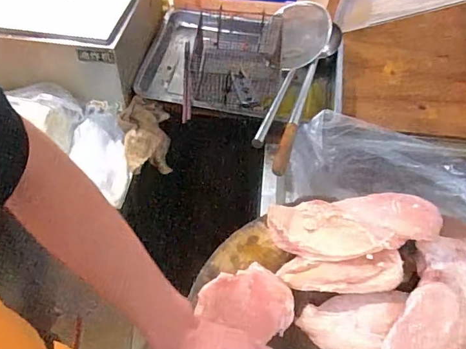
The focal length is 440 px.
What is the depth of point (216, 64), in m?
0.958
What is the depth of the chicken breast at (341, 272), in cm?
61.1
